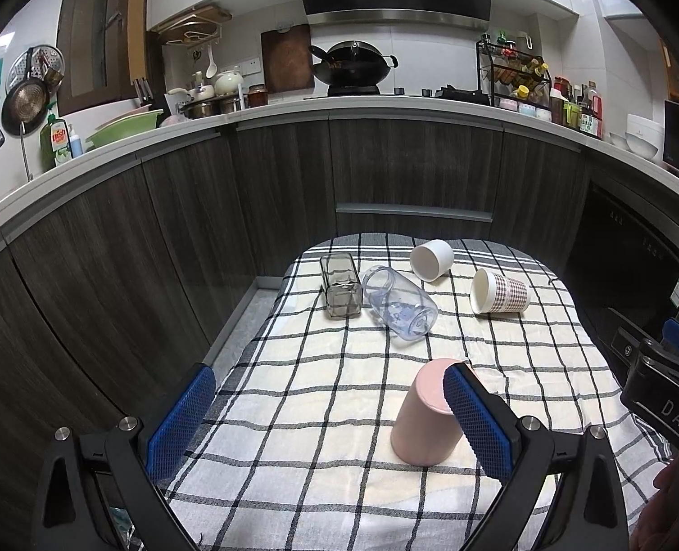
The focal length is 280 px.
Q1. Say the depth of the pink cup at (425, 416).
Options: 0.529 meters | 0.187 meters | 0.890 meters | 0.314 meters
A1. 0.187 meters

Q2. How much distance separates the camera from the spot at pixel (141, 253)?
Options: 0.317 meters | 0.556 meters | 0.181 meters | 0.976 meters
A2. 0.556 meters

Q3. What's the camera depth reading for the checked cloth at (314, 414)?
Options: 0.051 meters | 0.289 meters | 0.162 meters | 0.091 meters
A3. 0.289 meters

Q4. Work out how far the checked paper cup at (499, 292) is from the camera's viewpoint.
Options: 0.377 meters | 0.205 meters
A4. 0.377 meters

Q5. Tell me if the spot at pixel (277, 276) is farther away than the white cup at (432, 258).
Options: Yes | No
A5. Yes

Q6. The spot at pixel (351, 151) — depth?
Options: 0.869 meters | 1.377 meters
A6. 0.869 meters

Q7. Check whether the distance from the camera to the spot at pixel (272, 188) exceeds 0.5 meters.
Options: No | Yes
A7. Yes

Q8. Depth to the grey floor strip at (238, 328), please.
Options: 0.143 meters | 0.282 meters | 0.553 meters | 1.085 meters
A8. 1.085 meters

